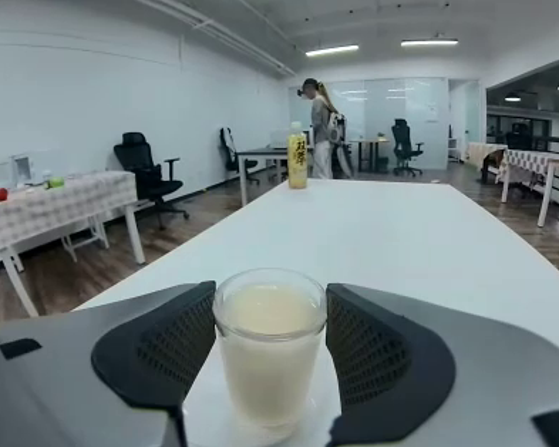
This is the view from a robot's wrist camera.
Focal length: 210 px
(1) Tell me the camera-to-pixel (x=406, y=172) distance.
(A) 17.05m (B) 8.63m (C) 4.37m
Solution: C
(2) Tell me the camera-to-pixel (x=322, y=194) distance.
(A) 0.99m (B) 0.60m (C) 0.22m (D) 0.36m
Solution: B
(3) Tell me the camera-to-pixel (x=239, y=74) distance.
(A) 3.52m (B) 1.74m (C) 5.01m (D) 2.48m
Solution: A
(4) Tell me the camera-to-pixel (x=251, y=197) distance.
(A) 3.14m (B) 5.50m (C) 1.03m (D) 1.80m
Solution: A
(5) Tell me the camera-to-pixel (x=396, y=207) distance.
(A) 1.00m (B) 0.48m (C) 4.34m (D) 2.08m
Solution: B
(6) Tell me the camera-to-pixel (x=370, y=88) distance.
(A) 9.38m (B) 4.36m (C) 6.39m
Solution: B
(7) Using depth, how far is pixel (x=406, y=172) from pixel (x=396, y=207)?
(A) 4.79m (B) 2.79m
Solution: A
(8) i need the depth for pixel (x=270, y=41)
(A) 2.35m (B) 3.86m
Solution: B
